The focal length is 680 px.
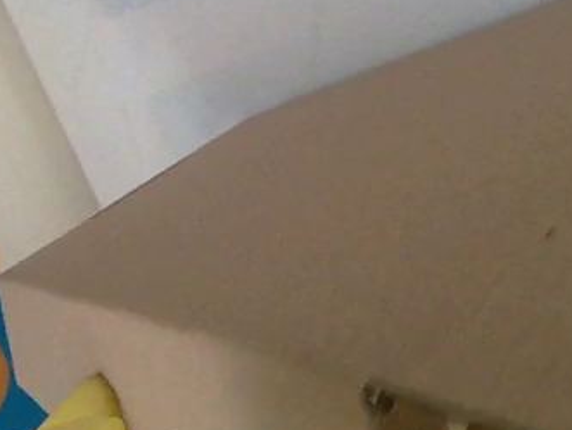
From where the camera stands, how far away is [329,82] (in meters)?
0.332

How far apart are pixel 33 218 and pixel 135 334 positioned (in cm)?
70.0

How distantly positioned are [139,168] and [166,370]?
1.648ft

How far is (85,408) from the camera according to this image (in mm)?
158

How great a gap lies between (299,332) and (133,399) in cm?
6.9

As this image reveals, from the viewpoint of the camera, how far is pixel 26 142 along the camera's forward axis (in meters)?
0.782

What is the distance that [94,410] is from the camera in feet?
0.512

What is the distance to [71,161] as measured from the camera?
80.6 cm

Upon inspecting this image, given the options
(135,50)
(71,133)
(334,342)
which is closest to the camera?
(334,342)

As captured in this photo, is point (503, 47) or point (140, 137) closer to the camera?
point (503, 47)

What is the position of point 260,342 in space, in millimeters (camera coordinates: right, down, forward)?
(-4, 17, 93)

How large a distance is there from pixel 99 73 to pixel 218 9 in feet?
0.759

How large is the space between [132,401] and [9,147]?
27.52 inches

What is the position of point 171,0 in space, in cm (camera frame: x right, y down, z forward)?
(-7.1, -13.3, 42.0)

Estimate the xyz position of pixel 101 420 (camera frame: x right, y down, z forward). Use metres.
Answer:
(-0.024, 0.026, 0.087)

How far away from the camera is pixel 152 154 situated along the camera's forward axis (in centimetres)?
56.4

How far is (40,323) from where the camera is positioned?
0.739ft

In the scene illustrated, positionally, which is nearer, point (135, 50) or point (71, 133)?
point (135, 50)

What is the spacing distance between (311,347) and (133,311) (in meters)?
0.064

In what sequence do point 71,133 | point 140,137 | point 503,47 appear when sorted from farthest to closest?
point 71,133
point 140,137
point 503,47

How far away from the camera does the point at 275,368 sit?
87mm

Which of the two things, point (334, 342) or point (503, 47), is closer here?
point (334, 342)

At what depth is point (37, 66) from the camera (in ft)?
2.394
